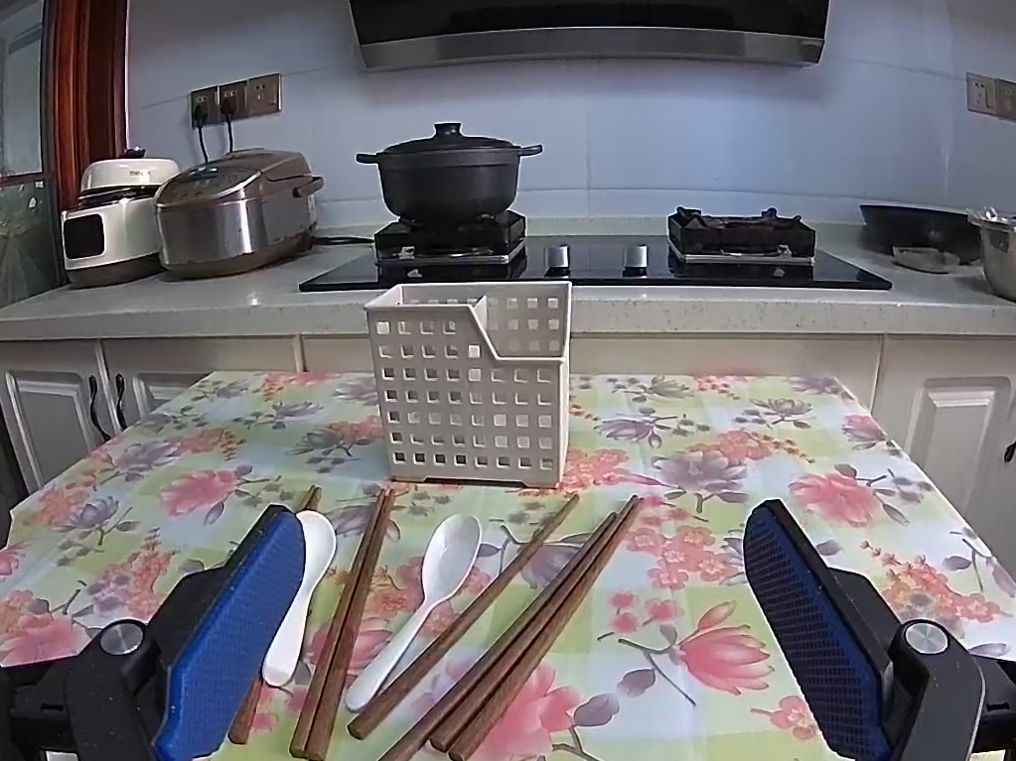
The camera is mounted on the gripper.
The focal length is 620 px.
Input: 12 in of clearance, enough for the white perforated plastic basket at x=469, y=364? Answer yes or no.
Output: Yes.
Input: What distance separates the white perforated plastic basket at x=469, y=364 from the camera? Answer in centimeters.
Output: 44.8 cm.
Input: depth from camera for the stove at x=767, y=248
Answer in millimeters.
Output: 860 mm.
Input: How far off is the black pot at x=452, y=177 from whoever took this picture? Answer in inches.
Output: 34.7 in.
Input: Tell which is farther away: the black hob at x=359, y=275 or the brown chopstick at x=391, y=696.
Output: The black hob.
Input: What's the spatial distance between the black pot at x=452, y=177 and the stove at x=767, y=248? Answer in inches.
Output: 19.0 in.
